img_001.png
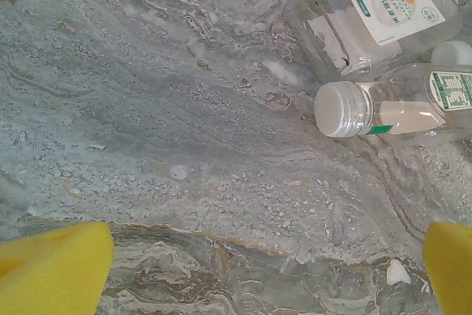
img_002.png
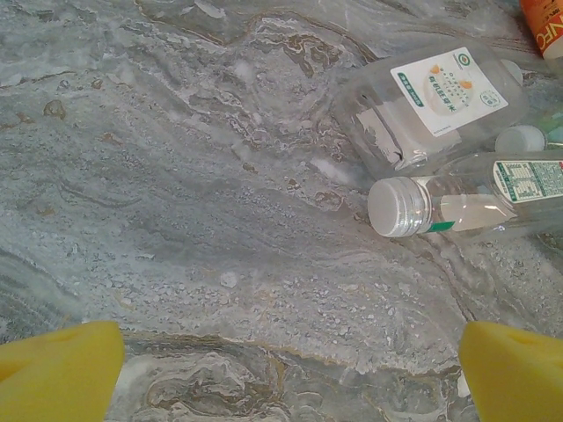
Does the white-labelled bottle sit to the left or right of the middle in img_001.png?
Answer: Right.
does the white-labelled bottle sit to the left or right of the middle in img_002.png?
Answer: Right.
